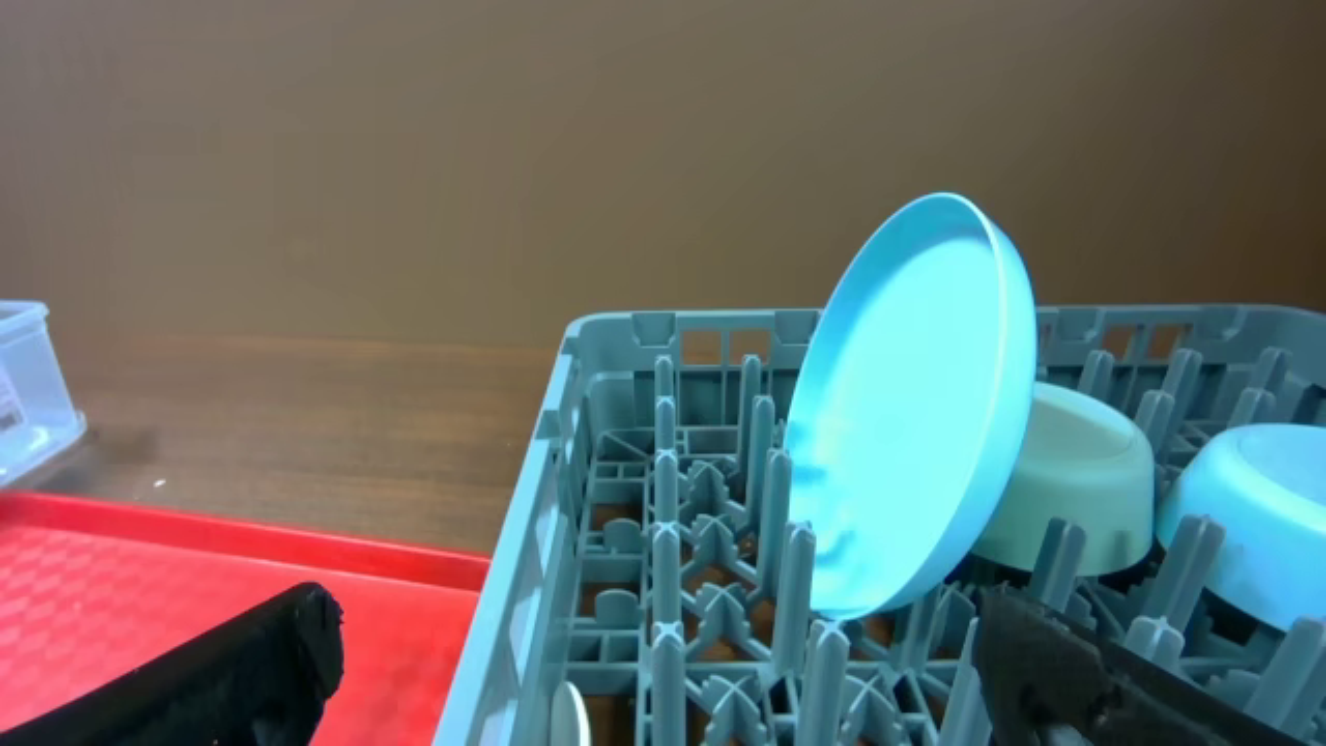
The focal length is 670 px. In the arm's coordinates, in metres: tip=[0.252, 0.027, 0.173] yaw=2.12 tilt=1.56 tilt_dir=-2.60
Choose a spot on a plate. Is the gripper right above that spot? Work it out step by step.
Plate: pixel (923, 405)
Where the gripper would land: below the image
Offset right in the image ≈ 0.117 m
Offset up in the image ≈ 0.192 m
Image right, in the arm's axes = (cos(yaw), sin(yaw)) = (cos(2.12), sin(2.12)) = (-0.522, 0.853)
Image up, in the arm's axes = (-sin(yaw), cos(yaw)) = (-0.853, -0.522)
Move = offset right · image right + offset up · image up = 0.117 · (-0.522, 0.853) + 0.192 · (-0.853, -0.522) = (-0.225, 0.000) m
Target = tip + move = (0.252, 0.027) + (-0.225, 0.000) = (0.027, 0.027) m
Length of the move = √((-0.225)² + 0.000²) = 0.225 m
Lined up (within 0.02 m)? 0.225 ≥ 0.02, so no
